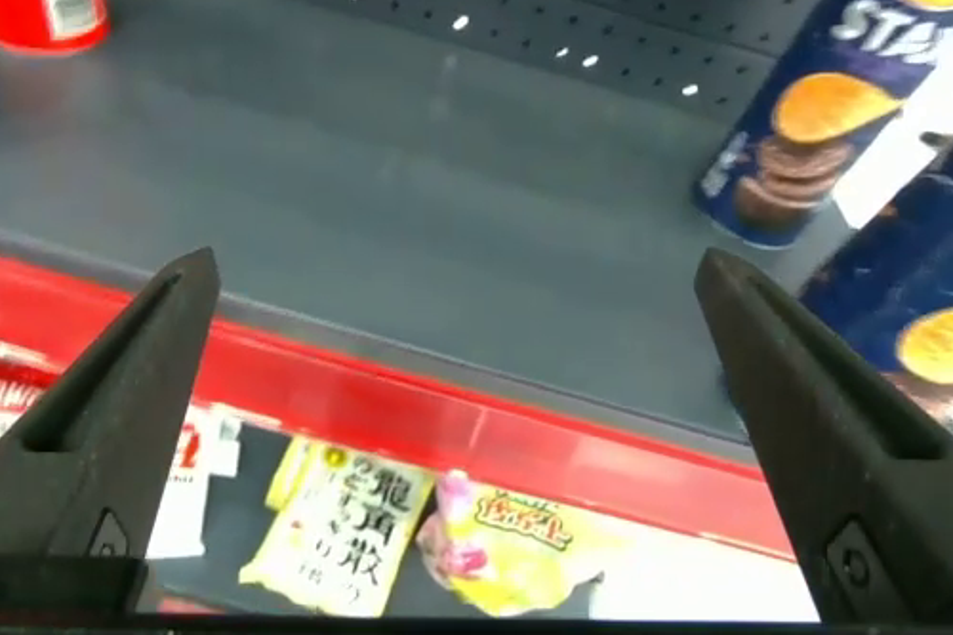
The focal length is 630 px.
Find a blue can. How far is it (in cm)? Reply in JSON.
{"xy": [896, 12], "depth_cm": 26.4}
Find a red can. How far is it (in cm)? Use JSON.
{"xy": [40, 4], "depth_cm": 31.7}
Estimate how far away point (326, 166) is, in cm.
32.5
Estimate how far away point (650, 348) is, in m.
0.28
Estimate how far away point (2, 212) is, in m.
0.26
